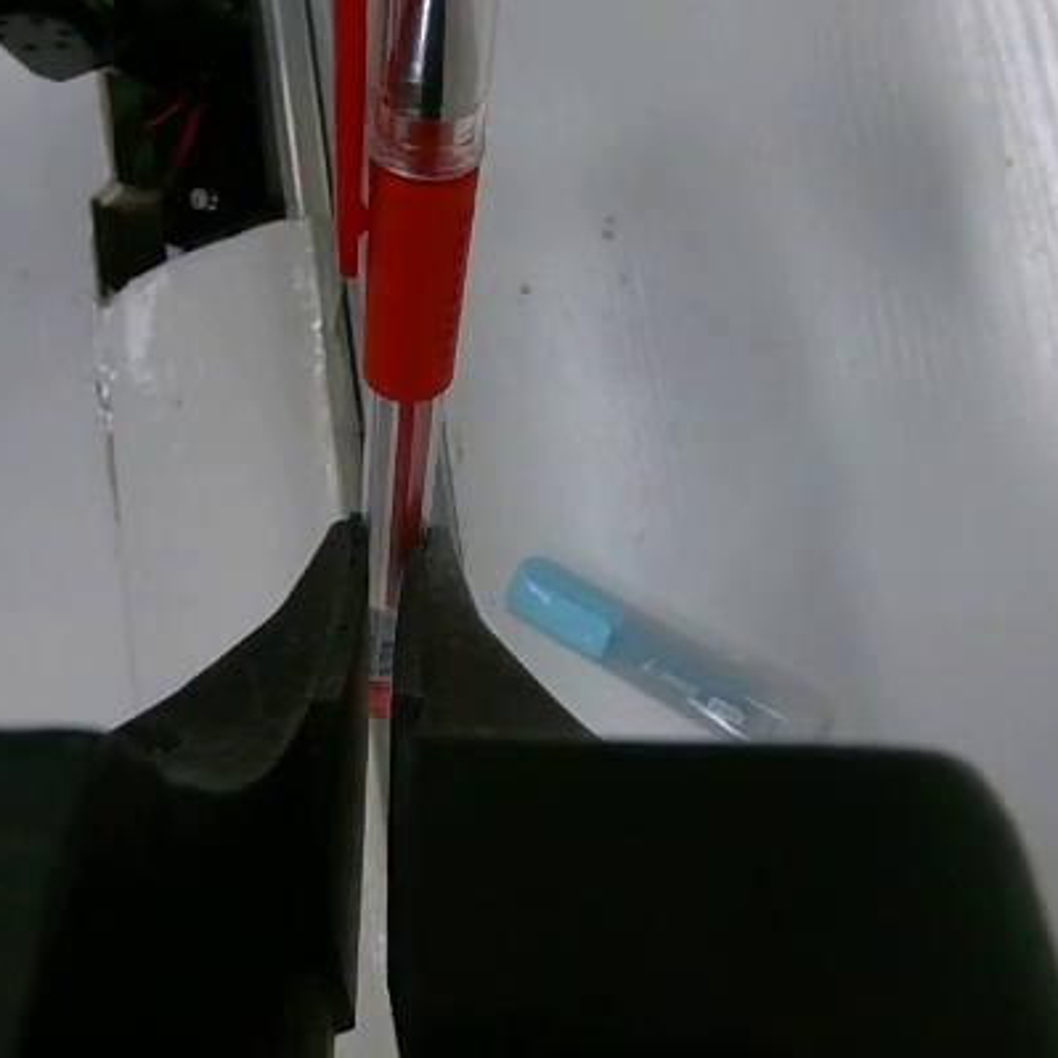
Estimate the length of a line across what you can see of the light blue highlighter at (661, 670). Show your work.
Actual span ≈ 2.3 cm
Endpoints: (650, 695), (679, 635)
Span in pixels = √((679 − 650)² + (695 − 635)²) = 67 px
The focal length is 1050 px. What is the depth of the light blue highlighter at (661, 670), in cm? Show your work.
Depth = focal length × actual span / span in pixels = 1050 × 2.3 / 67 = 36.0 cm
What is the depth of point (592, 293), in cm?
38.8
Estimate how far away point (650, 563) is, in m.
0.373
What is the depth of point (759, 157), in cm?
35.6
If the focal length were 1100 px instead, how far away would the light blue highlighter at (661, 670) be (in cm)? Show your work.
Depth = focal length × actual span / span in pixels = 1100 × 2.3 / 67 = 37.8 cm
